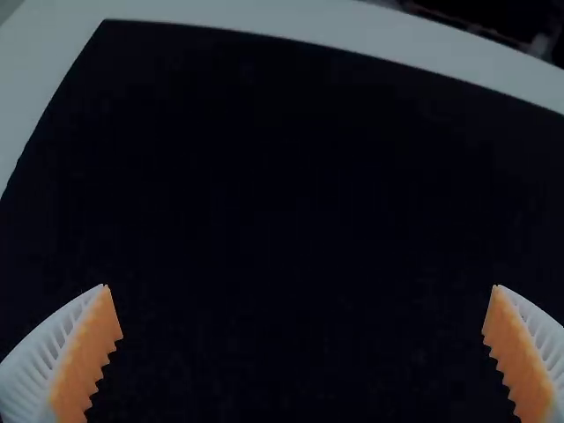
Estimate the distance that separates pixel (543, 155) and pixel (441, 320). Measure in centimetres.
43.2
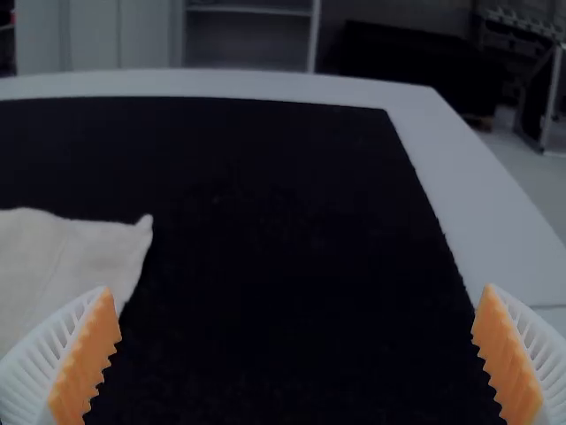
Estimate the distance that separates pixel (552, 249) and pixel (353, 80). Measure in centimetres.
67.9
